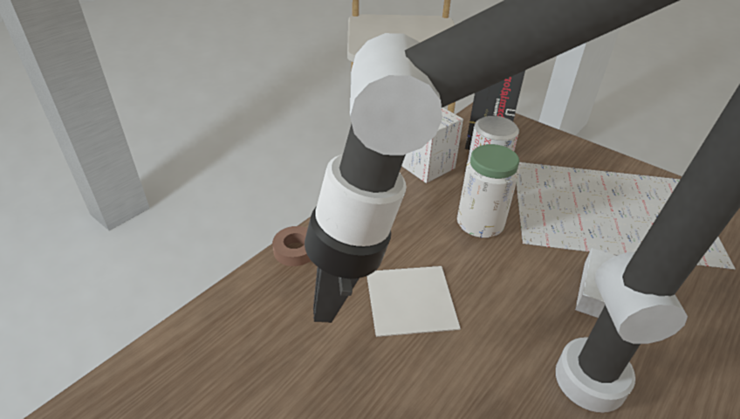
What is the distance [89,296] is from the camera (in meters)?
1.566

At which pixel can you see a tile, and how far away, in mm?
(411, 301), 664 mm

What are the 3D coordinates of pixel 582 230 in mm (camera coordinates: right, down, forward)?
(325, 31, 779)

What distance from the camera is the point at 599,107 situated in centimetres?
253.3

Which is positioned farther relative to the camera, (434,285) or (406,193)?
(406,193)

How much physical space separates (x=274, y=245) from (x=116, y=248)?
1.247 meters

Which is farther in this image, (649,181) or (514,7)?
(649,181)

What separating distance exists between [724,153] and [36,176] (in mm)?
2272

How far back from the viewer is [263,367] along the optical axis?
58.8 centimetres

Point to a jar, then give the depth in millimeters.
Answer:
(488,189), 696 millimeters

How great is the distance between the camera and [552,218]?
797 mm

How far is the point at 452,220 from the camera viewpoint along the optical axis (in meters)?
0.788

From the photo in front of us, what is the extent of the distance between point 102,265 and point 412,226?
129.9cm

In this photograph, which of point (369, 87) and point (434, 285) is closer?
point (369, 87)

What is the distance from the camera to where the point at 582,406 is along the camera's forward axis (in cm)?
55.6

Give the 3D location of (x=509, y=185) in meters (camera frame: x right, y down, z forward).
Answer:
(0.190, -0.033, 0.695)

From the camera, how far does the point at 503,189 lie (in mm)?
696

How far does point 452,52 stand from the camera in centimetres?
31.2

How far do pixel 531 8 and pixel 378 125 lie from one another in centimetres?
11.3
